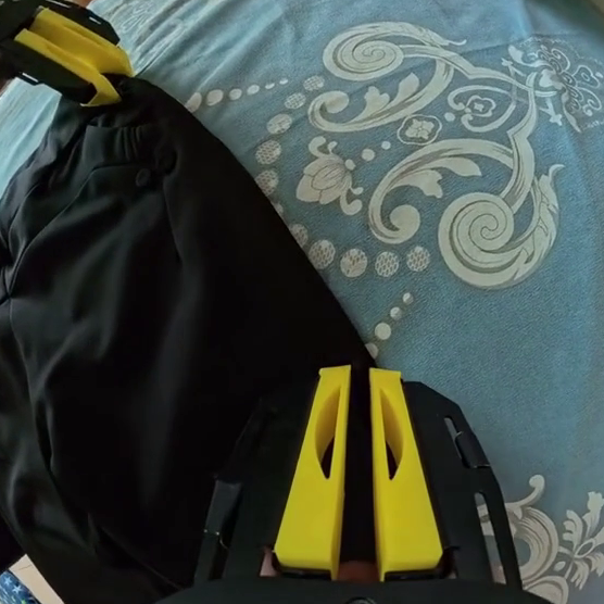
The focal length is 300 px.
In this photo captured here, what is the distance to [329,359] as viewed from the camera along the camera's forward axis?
164mm

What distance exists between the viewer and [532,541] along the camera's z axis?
126mm

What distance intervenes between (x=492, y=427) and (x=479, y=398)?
0.070 feet

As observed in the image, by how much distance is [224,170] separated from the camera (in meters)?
0.176

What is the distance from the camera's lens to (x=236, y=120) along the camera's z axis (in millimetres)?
193

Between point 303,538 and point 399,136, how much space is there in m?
0.201

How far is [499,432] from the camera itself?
14.3 centimetres

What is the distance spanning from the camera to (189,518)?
16.6 cm

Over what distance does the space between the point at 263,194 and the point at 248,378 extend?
0.107 m

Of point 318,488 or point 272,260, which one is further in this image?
point 272,260

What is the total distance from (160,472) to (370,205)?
0.211 m

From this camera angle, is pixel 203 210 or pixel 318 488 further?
pixel 203 210

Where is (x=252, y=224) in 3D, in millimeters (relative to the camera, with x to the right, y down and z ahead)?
(-28, -44, 172)

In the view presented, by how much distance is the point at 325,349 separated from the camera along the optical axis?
16.6 centimetres

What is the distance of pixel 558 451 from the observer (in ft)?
0.428

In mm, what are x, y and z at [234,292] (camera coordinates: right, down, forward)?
(-38, -6, 171)

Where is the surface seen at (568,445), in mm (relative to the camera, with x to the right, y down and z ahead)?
(171, 84, 129)

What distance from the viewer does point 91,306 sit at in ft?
0.626

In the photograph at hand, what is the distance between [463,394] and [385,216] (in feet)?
0.366

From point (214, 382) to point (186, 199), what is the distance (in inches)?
4.27

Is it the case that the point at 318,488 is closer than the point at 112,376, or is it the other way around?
the point at 318,488
